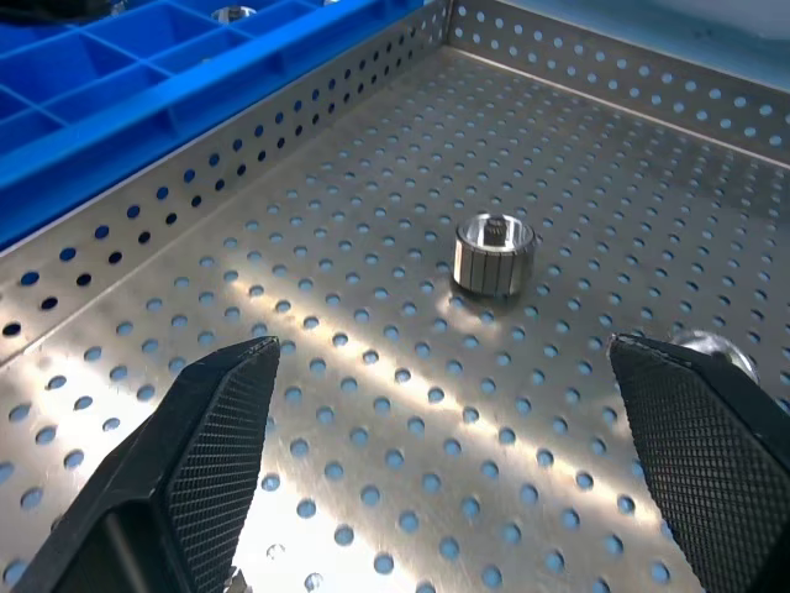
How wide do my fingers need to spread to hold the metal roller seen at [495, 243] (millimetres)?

I'd put it at 36 mm.

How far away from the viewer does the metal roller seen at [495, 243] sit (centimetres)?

Maybe 23.0 cm.

